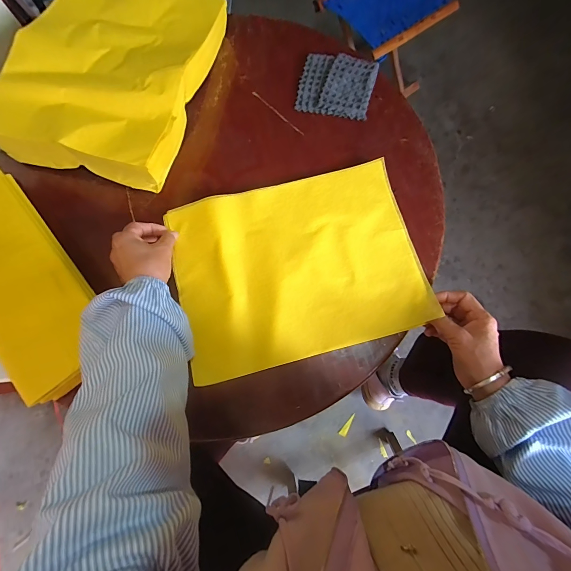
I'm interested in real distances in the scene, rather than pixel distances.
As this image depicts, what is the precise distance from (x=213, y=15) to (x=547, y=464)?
0.782m

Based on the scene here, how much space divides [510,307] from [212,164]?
987 millimetres

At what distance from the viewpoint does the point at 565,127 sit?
1108mm

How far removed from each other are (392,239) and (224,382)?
0.324 m

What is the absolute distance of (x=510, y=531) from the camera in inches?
8.48

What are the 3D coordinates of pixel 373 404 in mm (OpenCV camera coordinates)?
(239, 321, 815)

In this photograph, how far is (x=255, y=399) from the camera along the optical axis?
41.2 cm

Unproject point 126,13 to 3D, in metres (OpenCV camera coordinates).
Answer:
(-0.266, -0.455, 0.504)

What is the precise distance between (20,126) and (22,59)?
11.5cm

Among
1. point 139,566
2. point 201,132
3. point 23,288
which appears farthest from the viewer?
point 201,132

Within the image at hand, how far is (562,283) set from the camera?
3.258 ft

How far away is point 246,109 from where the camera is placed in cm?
52.7

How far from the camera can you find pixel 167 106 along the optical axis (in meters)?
0.443

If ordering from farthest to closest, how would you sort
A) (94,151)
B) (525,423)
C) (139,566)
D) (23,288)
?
(94,151) > (23,288) > (525,423) > (139,566)

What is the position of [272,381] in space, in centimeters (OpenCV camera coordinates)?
(-1.8, 13.3, 41.6)

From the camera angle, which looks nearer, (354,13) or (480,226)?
(354,13)

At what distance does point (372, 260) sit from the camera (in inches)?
17.88

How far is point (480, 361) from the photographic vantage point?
14.48 inches

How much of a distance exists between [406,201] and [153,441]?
1.599 ft

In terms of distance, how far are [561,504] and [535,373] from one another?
212 mm

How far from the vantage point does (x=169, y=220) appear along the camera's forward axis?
0.467 meters

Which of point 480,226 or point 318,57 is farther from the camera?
point 480,226

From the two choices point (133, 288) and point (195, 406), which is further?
point (195, 406)
